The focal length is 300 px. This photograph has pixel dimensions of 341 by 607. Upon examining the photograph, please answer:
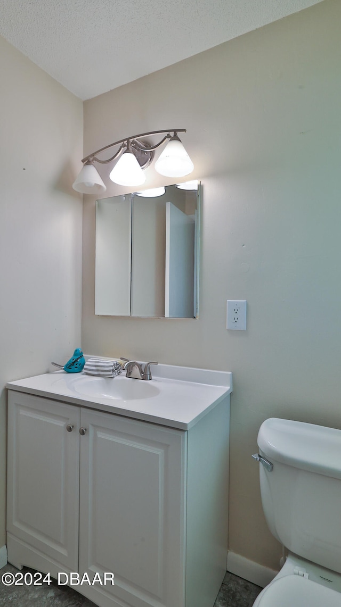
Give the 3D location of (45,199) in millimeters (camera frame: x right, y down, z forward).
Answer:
(-637, -529, 1539)

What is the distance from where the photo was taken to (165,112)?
4.86 ft

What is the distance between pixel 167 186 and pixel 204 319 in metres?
0.66

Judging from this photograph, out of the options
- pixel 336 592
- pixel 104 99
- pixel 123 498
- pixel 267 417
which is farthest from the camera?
pixel 104 99

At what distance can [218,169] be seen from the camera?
4.40 feet

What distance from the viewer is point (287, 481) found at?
3.04ft

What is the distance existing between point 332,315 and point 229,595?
1.16 metres

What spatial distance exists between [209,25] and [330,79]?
1.80 ft

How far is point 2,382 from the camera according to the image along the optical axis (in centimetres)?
134

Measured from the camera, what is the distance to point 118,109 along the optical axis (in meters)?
1.63

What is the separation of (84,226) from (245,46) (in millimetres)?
1153

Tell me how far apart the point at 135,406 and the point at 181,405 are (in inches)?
6.4

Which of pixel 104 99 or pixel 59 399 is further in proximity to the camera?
pixel 104 99

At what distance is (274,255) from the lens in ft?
3.99

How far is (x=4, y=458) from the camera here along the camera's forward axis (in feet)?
4.42

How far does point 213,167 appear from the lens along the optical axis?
135 centimetres

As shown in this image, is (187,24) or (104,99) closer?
(187,24)

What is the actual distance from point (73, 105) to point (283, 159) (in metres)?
1.23

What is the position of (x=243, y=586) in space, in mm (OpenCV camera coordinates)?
(295, 1150, 1226)

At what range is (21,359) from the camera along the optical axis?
1421 mm

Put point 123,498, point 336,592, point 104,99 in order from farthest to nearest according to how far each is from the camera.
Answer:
point 104,99 > point 123,498 > point 336,592

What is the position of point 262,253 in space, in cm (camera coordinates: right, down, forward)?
(38, -21, 124)

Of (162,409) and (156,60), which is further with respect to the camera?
(156,60)
